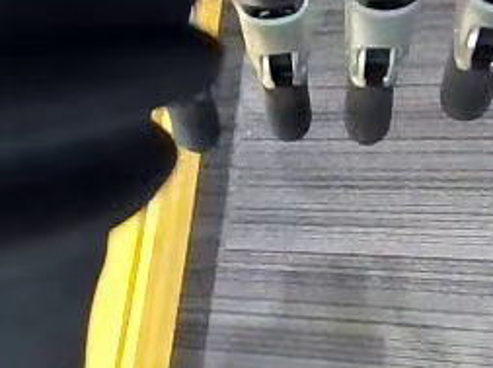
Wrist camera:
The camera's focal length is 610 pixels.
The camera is 62.9 cm above the floor.
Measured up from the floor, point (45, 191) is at 57.9 cm.
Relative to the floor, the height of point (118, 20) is 58.2 cm.
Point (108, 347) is 20.0 cm above the floor.
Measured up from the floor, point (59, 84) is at 58.4 cm.
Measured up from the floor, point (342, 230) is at 0.0 cm.
